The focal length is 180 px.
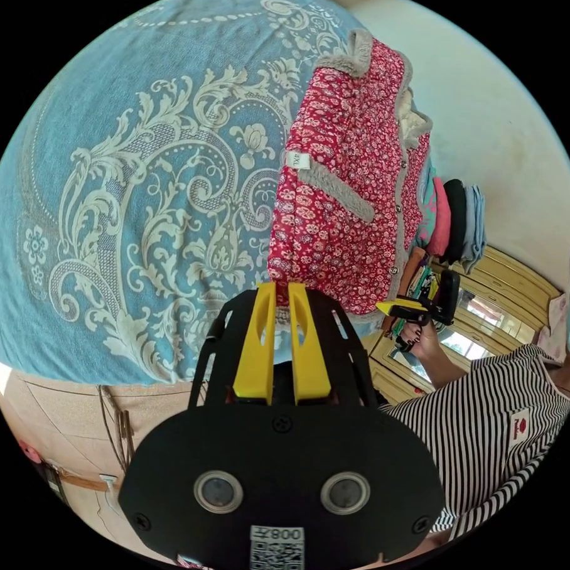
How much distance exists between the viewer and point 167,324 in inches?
7.71

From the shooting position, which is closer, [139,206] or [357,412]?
[357,412]

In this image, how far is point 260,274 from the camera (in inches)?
10.51

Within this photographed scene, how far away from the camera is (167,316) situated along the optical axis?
0.636ft

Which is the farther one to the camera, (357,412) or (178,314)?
(178,314)

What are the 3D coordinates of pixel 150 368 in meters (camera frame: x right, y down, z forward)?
(-0.193, 0.117, 0.190)

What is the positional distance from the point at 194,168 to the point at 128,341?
22.4 cm

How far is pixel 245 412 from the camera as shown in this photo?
48mm

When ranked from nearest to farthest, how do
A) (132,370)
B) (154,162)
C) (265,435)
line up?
(265,435) → (154,162) → (132,370)

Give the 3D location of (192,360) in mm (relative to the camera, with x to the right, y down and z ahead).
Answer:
(-141, 114, 232)

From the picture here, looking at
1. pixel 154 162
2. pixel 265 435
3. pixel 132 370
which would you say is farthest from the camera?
pixel 132 370

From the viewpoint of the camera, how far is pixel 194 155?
0.487 feet

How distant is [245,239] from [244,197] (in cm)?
5.6

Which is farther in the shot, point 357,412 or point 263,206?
point 263,206

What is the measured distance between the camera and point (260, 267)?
0.264 meters

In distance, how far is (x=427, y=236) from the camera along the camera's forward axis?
2.371 ft

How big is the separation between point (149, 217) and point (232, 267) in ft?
0.403

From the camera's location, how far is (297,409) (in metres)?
0.050

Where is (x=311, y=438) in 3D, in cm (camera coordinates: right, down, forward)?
(0.8, 4.7, 4.2)

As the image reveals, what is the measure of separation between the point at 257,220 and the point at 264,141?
0.364ft

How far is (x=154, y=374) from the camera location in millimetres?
196

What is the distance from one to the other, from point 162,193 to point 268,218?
0.141m
